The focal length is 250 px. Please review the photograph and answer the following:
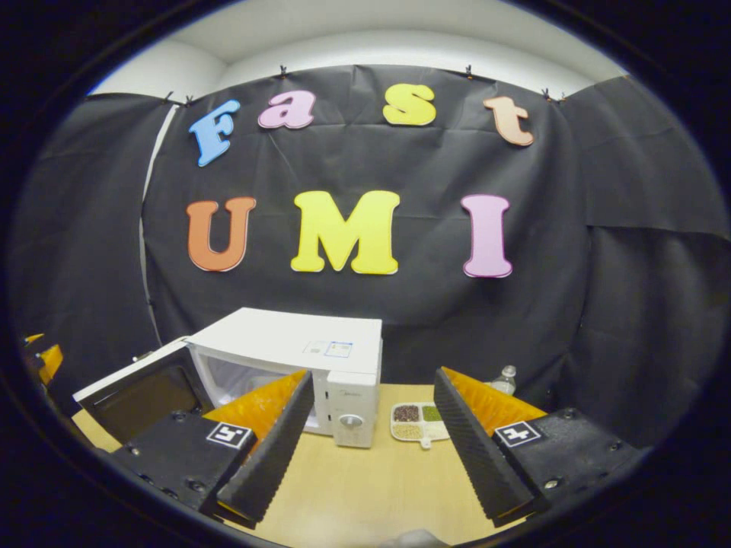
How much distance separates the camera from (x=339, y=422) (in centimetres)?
36.9

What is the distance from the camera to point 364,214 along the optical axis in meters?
0.778

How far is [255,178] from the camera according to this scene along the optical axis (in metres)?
0.744

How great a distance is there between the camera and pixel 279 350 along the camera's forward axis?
0.434 m

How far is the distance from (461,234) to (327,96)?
805 millimetres

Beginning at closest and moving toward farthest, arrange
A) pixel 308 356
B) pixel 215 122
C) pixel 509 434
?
pixel 509 434, pixel 308 356, pixel 215 122

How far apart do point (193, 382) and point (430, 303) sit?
731 mm

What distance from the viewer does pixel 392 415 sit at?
518 mm

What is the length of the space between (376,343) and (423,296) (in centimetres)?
33.6

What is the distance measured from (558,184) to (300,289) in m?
1.078

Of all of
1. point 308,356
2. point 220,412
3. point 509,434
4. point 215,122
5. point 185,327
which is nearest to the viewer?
point 509,434

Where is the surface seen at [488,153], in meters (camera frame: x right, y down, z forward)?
(0.442, -0.497, 0.701)

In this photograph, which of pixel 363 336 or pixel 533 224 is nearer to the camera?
pixel 363 336

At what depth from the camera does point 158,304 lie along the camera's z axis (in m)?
0.837

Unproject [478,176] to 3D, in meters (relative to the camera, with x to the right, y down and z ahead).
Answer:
(0.391, -0.388, 0.723)

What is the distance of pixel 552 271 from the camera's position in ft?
2.338

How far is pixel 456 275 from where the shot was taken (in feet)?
2.496

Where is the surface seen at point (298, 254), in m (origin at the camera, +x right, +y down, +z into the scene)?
(-0.222, -0.074, 0.793)

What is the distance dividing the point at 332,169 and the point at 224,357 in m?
0.713

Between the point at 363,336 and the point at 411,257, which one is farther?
the point at 411,257

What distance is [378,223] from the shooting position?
2.556 ft

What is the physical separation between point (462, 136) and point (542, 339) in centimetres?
92.7

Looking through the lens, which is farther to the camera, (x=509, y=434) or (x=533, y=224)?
(x=533, y=224)
